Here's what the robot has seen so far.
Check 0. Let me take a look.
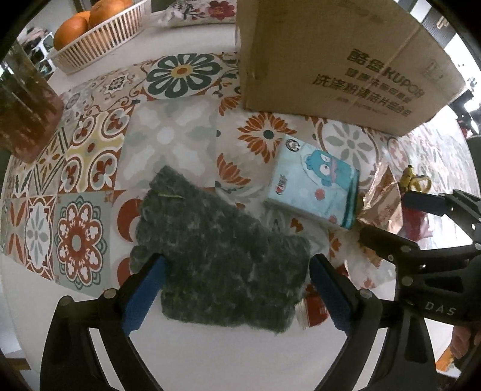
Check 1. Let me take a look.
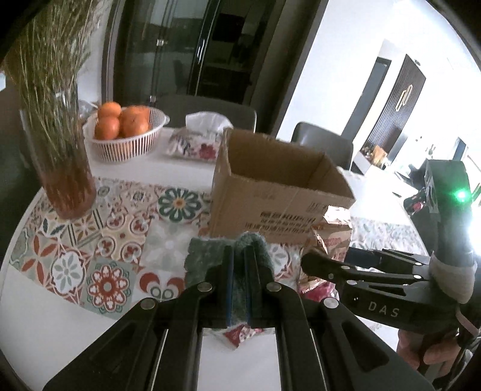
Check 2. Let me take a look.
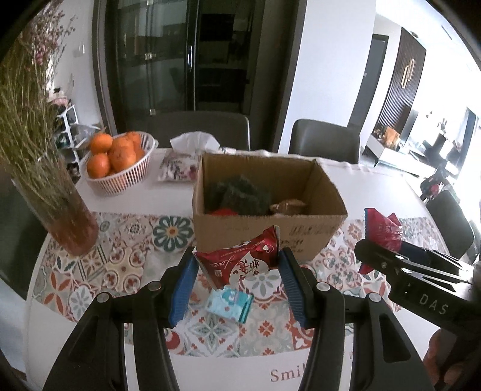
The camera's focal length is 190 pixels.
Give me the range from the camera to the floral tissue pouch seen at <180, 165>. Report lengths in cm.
about 46.0 cm
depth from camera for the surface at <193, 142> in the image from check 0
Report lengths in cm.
about 15.2 cm
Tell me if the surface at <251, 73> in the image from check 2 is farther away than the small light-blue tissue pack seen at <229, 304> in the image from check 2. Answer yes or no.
yes
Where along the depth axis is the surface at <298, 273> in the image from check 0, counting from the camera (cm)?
about 10.7 cm
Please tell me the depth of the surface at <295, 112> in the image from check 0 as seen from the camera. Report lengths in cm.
about 16.0 cm
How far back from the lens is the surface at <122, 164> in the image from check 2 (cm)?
about 38.8 cm
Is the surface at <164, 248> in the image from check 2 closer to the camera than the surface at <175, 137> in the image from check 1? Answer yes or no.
yes
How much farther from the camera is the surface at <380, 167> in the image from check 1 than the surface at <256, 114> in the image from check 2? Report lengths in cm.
67.4 cm
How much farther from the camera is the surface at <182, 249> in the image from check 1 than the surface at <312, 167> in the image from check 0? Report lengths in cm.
18.5 cm
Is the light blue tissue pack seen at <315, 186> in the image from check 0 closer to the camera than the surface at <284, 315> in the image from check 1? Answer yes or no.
no
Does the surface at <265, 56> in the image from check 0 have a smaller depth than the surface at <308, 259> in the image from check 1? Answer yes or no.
yes
